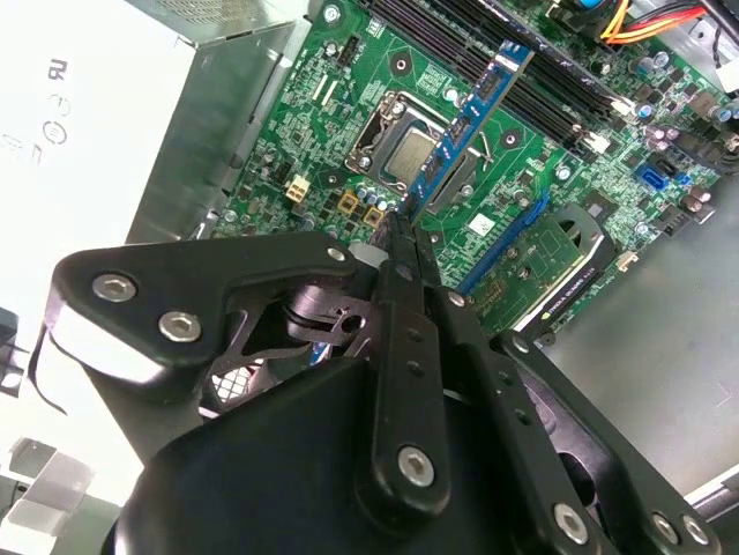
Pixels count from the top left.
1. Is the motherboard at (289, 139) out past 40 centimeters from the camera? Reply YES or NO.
NO.
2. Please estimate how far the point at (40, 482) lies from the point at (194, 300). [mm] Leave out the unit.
282
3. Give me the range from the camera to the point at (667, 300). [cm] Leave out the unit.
26.6
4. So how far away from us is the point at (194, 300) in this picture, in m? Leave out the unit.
0.081
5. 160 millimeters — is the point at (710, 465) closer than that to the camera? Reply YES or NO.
NO.
